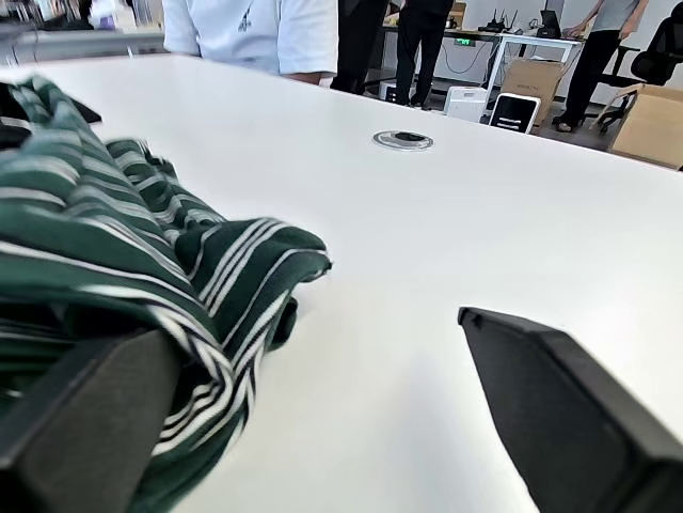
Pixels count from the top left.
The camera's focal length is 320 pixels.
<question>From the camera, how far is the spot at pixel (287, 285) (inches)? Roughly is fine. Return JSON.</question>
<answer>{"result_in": 5}</answer>
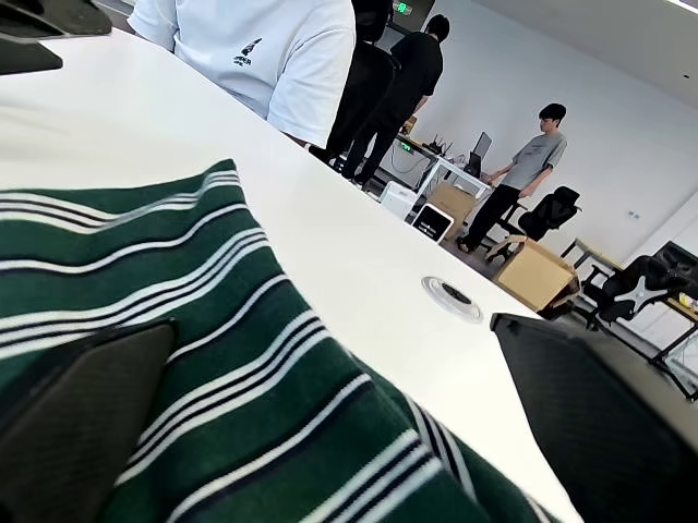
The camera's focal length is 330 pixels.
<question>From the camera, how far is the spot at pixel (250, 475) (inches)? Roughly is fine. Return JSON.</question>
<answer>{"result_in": 3}</answer>
